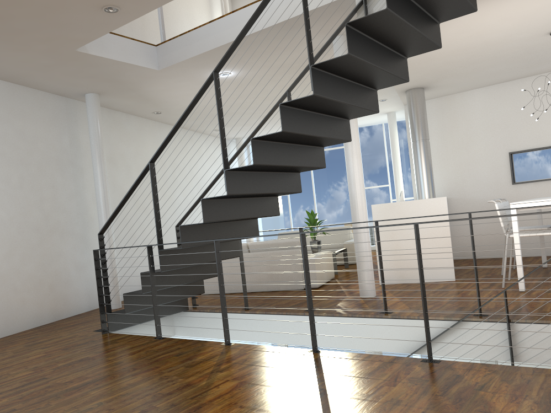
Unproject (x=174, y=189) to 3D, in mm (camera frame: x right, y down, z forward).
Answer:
(-1532, -249, 7421)

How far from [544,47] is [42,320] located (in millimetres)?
5635

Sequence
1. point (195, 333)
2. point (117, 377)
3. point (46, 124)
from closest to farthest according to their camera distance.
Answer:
1. point (117, 377)
2. point (195, 333)
3. point (46, 124)

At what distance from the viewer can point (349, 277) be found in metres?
5.90

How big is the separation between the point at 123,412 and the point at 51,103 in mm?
4072

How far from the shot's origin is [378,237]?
372 cm

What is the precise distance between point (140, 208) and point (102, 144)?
1.30 meters

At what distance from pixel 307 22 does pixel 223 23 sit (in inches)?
69.5

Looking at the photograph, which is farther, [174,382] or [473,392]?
[174,382]

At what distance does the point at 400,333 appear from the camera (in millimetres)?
3551

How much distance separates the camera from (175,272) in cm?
410

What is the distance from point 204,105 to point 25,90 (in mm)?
2208

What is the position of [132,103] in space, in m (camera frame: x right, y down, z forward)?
(-1.76, -1.27, 6.08)

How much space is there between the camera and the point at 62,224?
17.2 feet

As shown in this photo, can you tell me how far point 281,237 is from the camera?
829 centimetres

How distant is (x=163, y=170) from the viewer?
7197mm

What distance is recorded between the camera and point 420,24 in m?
2.98

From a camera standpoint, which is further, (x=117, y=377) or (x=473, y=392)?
(x=117, y=377)

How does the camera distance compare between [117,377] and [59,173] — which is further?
[59,173]

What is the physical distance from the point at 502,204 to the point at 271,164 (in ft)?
8.01

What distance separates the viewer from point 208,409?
84.0 inches

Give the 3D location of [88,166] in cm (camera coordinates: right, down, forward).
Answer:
(-218, -47, 572)

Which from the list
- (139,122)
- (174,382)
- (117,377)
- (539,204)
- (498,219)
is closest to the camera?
(174,382)
